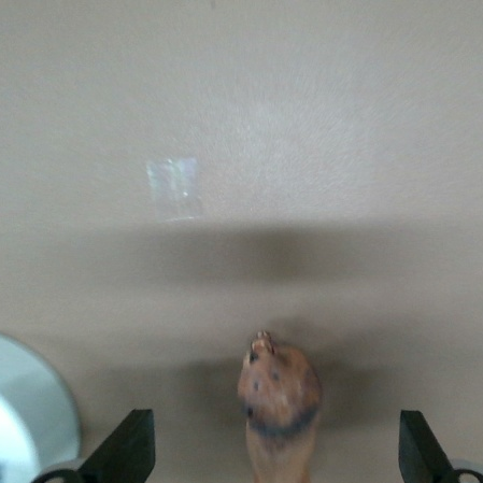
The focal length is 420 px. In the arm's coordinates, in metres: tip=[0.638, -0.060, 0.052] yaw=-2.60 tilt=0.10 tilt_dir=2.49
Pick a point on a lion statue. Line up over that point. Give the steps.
Lion statue: at (278, 425)
Spot straight below the gripper: (278, 420)
Error right in the image ≈ 0.001 m
Error up in the image ≈ 0.007 m
Image right, in the arm's axes = (cos(yaw), sin(yaw)) = (cos(-2.60), sin(-2.60)) = (-0.857, -0.516)
Image up, in the arm's axes = (-sin(yaw), cos(yaw)) = (0.516, -0.857)
Move = error right · image right + error up · image up = 0.001 · (-0.857, -0.516) + 0.007 · (0.516, -0.857) = (0.003, -0.007) m
New position = tip + move = (0.638, -0.060) + (0.003, -0.007) = (0.641, -0.067) m
Length of the move = √(0.003² + (-0.007)²) = 0.008 m
Already lined up (within 0.02 m)? 0.008 < 0.02, so yes
